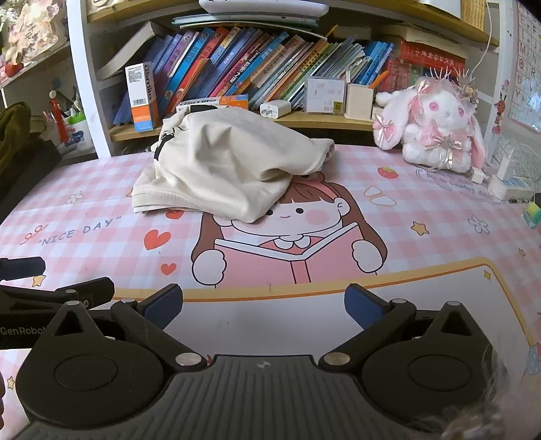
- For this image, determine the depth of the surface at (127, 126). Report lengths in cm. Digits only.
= 49.8
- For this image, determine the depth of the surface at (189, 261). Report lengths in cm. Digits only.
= 24.2
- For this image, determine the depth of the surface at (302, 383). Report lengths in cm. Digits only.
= 4.5
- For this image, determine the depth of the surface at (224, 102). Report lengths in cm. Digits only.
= 44.2
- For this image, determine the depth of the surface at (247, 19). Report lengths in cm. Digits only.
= 34.1
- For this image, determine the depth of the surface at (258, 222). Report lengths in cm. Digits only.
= 28.4
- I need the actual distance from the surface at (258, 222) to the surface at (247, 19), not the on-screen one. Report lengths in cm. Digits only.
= 37.1
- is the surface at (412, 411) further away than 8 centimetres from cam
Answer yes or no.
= No.
